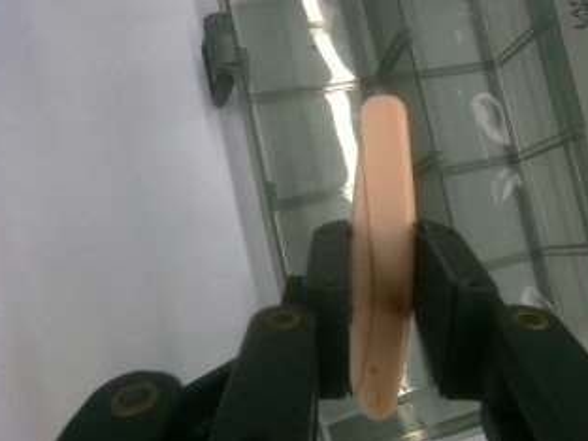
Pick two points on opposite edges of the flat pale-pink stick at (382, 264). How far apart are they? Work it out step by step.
Physical size ≈ 7.1 cm
Endpoints: (380, 419), (385, 95)
Size in the image = √((385 − 380)² + (419 − 95)²) = 324 px
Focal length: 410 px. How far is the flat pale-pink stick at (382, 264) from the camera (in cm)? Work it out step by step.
Distance = focal length × physical size / size in the image = 410 × 7.1 / 324 = 9.0 cm
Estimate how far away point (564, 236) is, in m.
0.19
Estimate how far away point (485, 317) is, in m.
0.07
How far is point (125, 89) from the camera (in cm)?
17.3
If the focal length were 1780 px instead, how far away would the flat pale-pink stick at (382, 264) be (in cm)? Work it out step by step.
Distance = focal length × physical size / size in the image = 1780 × 7.1 / 324 = 39.0 cm
